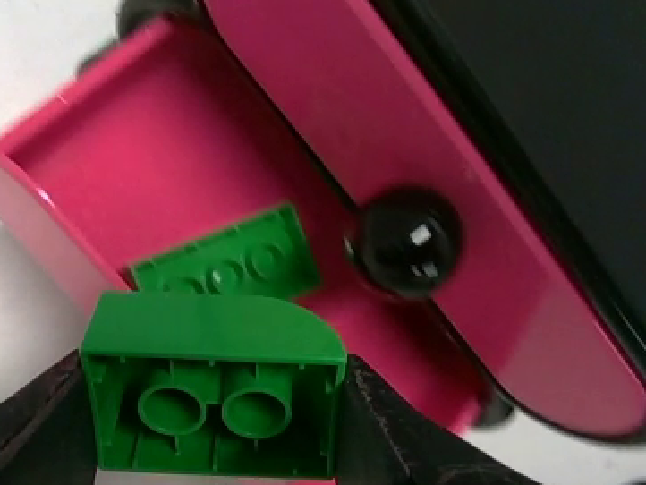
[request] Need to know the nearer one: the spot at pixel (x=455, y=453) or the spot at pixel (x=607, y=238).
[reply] the spot at pixel (x=455, y=453)
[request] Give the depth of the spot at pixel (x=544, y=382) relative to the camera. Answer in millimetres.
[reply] 216mm
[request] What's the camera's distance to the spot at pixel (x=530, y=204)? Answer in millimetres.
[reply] 174mm
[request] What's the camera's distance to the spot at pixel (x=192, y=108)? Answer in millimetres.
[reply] 232mm
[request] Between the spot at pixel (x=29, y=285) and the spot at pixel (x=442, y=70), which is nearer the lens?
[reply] the spot at pixel (x=442, y=70)
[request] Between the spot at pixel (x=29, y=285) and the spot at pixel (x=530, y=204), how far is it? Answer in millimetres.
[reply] 198mm
